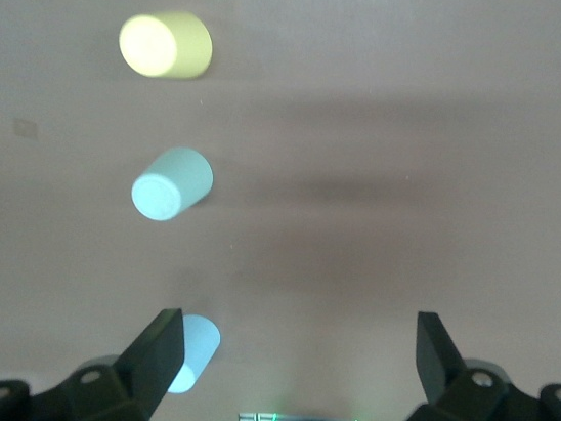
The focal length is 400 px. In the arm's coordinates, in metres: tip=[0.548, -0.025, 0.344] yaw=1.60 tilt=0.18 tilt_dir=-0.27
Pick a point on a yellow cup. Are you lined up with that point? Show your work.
Yellow cup: at (162, 44)
Where the gripper would land: (333, 144)
Error right in the image ≈ -0.163 m
Error up in the image ≈ 0.119 m
Image right, in the arm's axes = (cos(yaw), sin(yaw)) = (cos(1.60), sin(1.60)) = (-0.029, 1.000)
Image up, in the arm's axes = (-sin(yaw), cos(yaw)) = (-1.000, -0.029)
Move = error right · image right + error up · image up = -0.163 · (-0.029, 1.000) + 0.119 · (-1.000, -0.029) = (-0.114, -0.166) m
Goal = tip + move = (0.548, -0.025) + (-0.114, -0.166) = (0.434, -0.191) m
Length of the move = √((-0.114)² + (-0.166)²) = 0.201 m
Lined up (within 0.02 m)? 0.201 ≥ 0.02, so no
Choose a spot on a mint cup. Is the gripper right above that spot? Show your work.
Mint cup: at (178, 179)
Where the gripper would land: (333, 144)
Error right in the image ≈ -0.172 m
Error up in the image ≈ -0.025 m
Image right, in the arm's axes = (cos(yaw), sin(yaw)) = (cos(1.60), sin(1.60)) = (-0.029, 1.000)
Image up, in the arm's axes = (-sin(yaw), cos(yaw)) = (-1.000, -0.029)
Move = error right · image right + error up · image up = -0.172 · (-0.029, 1.000) + (-0.025) · (-1.000, -0.029) = (0.030, -0.171) m
Goal = tip + move = (0.548, -0.025) + (0.030, -0.171) = (0.578, -0.196) m
Length of the move = √(0.030² + (-0.171)²) = 0.174 m
Lined up (within 0.02 m)? 0.174 ≥ 0.02, so no
